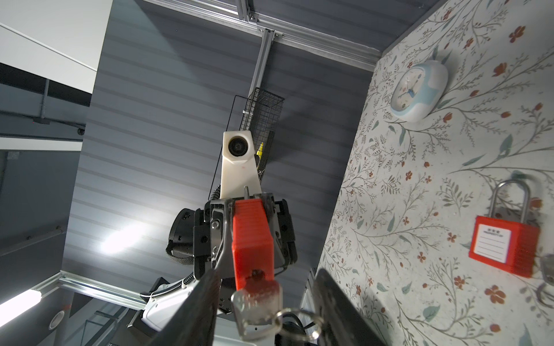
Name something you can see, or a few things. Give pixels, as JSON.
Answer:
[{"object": "key", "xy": [257, 306]}]

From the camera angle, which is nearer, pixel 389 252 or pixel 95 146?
pixel 389 252

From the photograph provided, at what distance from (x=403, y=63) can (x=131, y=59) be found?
838 millimetres

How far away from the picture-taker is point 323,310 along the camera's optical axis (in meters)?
0.085

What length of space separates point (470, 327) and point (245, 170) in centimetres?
29.4

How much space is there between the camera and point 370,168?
495 mm

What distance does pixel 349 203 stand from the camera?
55.9 cm

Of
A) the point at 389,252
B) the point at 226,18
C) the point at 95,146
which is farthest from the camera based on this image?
the point at 95,146

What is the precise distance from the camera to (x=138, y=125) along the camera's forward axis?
692 mm

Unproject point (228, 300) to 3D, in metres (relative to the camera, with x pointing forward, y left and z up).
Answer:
(0.233, 0.046, -0.148)

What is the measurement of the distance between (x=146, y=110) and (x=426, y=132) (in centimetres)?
80.3

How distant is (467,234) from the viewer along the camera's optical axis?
0.238 m

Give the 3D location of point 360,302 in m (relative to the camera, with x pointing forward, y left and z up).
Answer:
(0.403, -0.193, -0.260)

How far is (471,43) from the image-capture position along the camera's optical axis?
0.302 metres

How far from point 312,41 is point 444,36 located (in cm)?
38.9

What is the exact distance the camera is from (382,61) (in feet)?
1.920

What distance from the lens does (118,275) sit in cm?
73.3

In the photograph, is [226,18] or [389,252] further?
[226,18]
